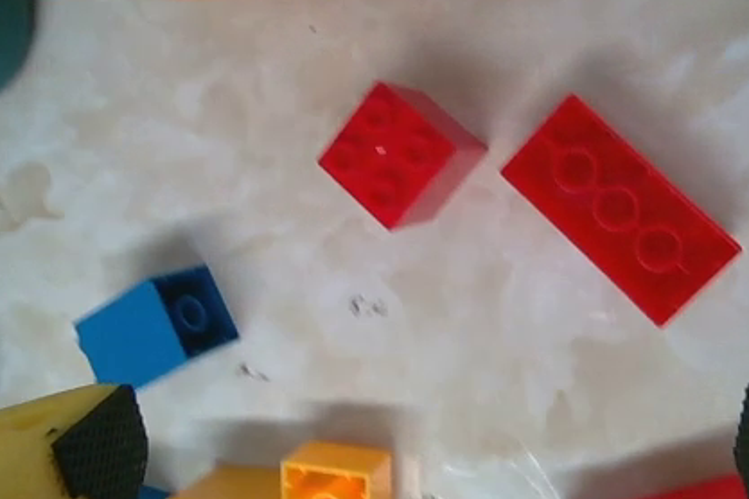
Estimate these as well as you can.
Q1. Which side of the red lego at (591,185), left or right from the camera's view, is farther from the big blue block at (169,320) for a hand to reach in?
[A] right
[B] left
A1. [A] right

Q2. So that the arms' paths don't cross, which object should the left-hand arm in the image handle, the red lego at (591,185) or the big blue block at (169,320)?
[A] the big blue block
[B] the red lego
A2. [A] the big blue block

